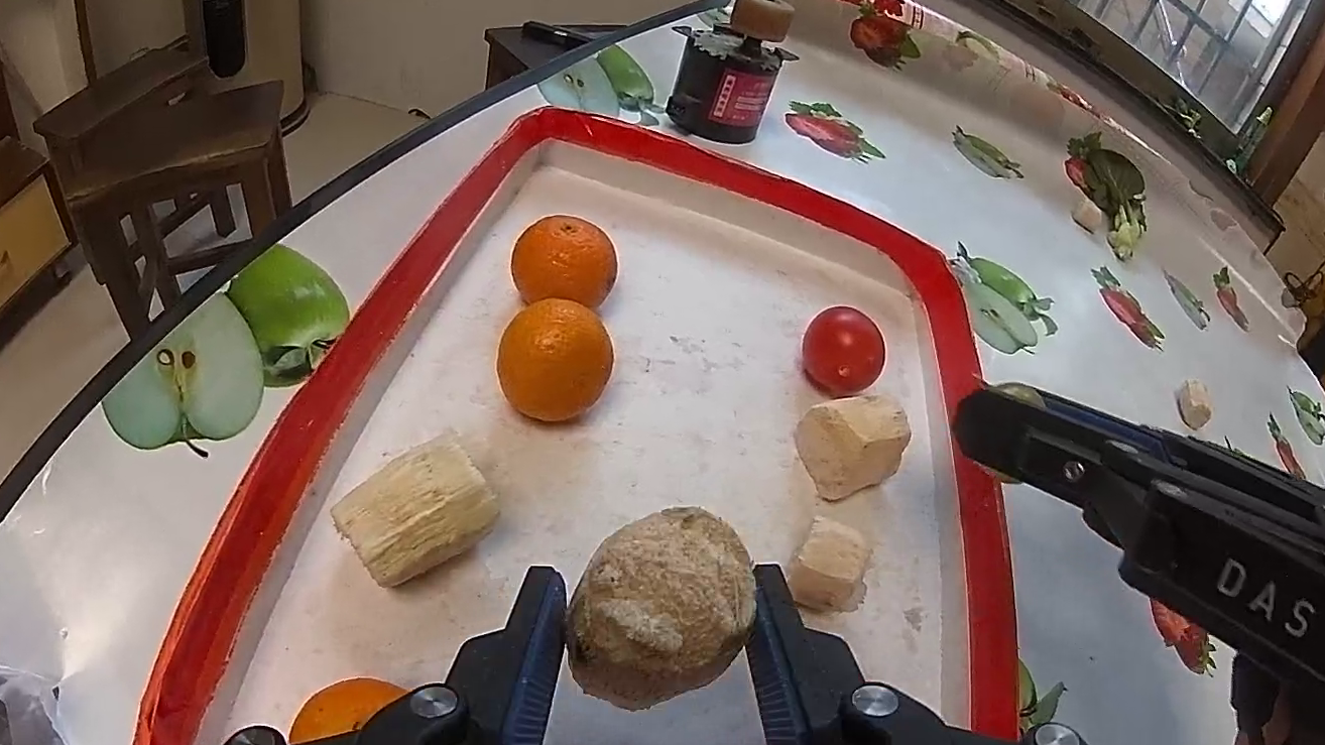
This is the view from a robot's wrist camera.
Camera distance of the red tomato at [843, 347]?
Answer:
The distance from the camera to the red tomato at [843, 347] is 21 cm.
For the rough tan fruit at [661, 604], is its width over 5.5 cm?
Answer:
no
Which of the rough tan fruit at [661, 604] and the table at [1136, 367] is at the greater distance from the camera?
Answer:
Seen from the camera, of the rough tan fruit at [661, 604] and the table at [1136, 367] the further one is the table.
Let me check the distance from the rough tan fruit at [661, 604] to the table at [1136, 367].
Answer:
The distance separating the rough tan fruit at [661, 604] and the table at [1136, 367] is roughly 39 cm.
